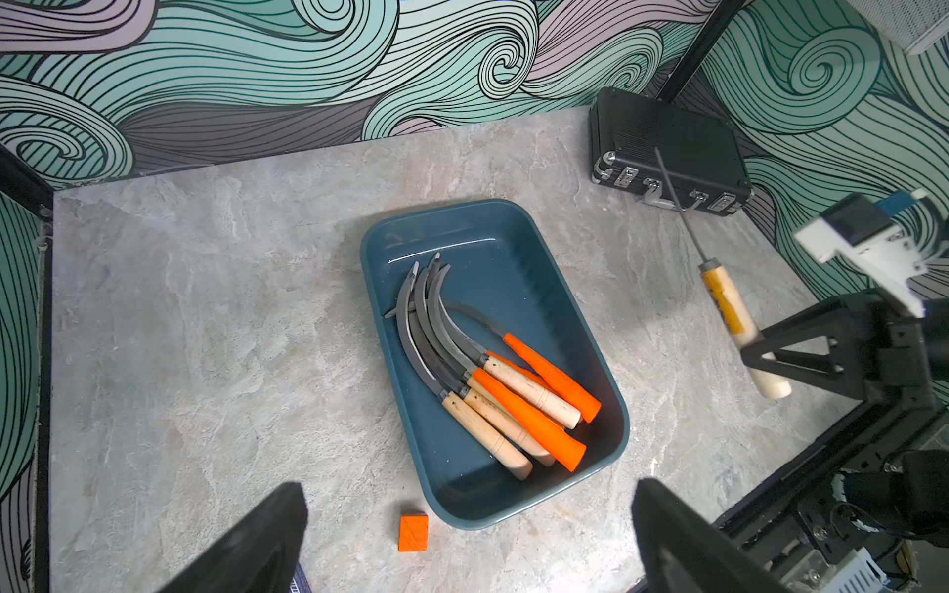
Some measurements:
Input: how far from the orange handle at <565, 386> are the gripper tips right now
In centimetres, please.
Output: Around 35.5 cm.
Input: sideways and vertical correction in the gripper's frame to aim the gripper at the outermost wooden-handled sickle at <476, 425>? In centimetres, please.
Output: Right 0.8 cm / down 22.5 cm.
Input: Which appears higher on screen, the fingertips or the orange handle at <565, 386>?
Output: The orange handle at <565, 386>.
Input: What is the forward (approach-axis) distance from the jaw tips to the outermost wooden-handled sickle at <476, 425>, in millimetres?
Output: Around 237 mm.
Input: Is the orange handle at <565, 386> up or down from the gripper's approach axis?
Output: Down.
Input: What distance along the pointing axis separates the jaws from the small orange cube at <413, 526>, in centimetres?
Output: Around 14.4 cm.
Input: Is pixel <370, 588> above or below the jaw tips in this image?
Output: Below.
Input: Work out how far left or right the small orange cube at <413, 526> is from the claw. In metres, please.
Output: Left 0.057 m.
